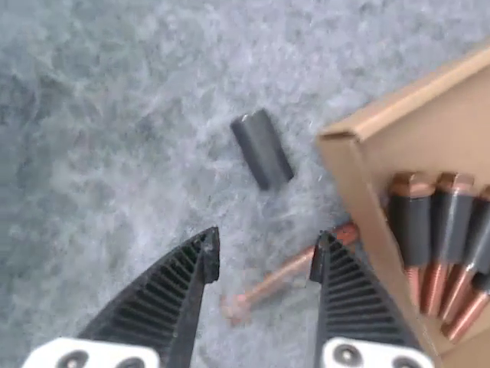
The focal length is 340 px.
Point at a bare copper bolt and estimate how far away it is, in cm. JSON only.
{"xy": [287, 277], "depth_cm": 17.9}
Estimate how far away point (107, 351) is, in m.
0.07
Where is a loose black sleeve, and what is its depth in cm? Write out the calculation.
Location: (262, 149)
Edges: (247, 114), (280, 188)
Size in pixels = sqrt((280 - 247)**2 + (188 - 114)**2) = 81 px
True size ~ 3.7 cm
Distance = focal length * true size / size in pixels = 340 * 3.7 / 81 = 15.5 cm
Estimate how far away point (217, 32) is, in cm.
16.2
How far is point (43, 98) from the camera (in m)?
0.15
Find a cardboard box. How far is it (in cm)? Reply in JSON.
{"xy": [383, 123], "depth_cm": 13.5}
